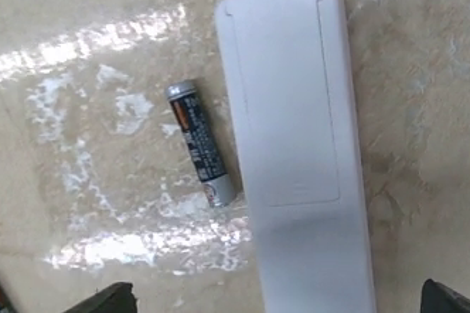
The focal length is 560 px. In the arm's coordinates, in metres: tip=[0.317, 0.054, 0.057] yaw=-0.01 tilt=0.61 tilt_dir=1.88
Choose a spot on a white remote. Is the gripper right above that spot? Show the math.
White remote: at (285, 41)
Spot straight below the gripper: (296, 258)
Error right in the picture ≈ -0.004 m
Error up in the picture ≈ 0.065 m
Picture right, in the arm's axes = (cos(yaw), sin(yaw)) = (cos(-0.01), sin(-0.01)) = (1.000, -0.010)
Picture up, in the arm's axes = (-sin(yaw), cos(yaw)) = (0.010, 1.000)
Move = error right × picture right + error up × picture up = -0.004 × (1.000, -0.010) + 0.065 × (0.010, 1.000) = (-0.003, 0.065) m
New position = tip + move = (0.317, 0.054) + (-0.003, 0.065) = (0.314, 0.119) m
Distance to move = √((-0.003)² + 0.065²) = 0.065 m
Lined up (within 0.02 m)? 0.065 ≥ 0.02, so no
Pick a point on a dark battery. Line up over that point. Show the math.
Dark battery: at (183, 98)
Spot straight below the gripper: (296, 258)
Error right in the picture ≈ -0.039 m
Error up in the picture ≈ 0.048 m
Picture right, in the arm's axes = (cos(yaw), sin(yaw)) = (cos(-0.01), sin(-0.01)) = (1.000, -0.010)
Picture up, in the arm's axes = (-sin(yaw), cos(yaw)) = (0.010, 1.000)
Move = error right × picture right + error up × picture up = -0.039 × (1.000, -0.010) + 0.048 × (0.010, 1.000) = (-0.039, 0.048) m
New position = tip + move = (0.317, 0.054) + (-0.039, 0.048) = (0.278, 0.102) m
Distance to move = √((-0.039)² + 0.048²) = 0.062 m
Lined up to begin with (within 0.02 m)? 0.062 ≥ 0.02, so no
